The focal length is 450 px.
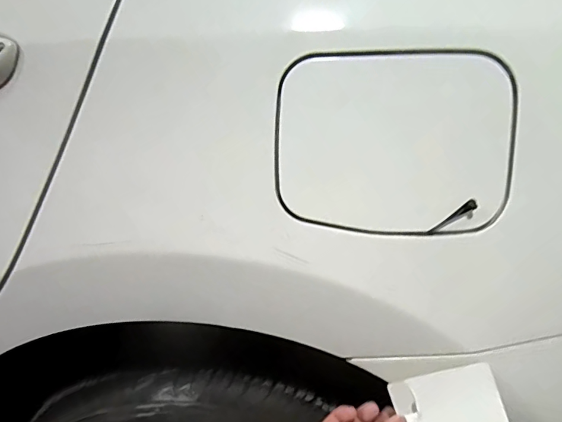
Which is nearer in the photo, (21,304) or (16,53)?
(16,53)

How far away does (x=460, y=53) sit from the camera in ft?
1.288

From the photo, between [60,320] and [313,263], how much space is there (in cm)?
25.2

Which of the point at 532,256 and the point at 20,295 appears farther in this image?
the point at 532,256

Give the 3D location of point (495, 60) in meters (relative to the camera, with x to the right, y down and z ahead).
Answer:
(0.181, -0.127, 0.392)

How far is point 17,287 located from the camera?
417 millimetres

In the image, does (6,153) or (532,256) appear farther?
(532,256)

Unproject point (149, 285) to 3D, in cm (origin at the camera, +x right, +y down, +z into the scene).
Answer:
(-12.0, 6.8, 40.5)

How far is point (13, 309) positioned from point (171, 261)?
0.569 ft

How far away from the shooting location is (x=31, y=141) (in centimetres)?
43.8

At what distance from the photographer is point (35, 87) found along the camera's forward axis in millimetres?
395

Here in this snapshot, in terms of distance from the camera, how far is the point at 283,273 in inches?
15.30

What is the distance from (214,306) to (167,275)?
52 mm

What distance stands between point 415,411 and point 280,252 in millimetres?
184

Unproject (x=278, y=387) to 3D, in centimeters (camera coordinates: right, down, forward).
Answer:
(-0.3, 19.9, 50.2)

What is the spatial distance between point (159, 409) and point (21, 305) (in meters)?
0.189

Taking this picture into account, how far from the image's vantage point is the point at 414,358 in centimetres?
41.4

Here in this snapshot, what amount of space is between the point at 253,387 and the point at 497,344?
0.257 meters

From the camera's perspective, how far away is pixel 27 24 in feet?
2.123

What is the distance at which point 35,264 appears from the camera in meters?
0.406

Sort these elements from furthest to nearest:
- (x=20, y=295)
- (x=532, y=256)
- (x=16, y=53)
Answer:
(x=532, y=256), (x=20, y=295), (x=16, y=53)

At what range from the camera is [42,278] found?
41.2cm

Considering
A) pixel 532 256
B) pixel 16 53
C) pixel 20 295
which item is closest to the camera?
pixel 16 53
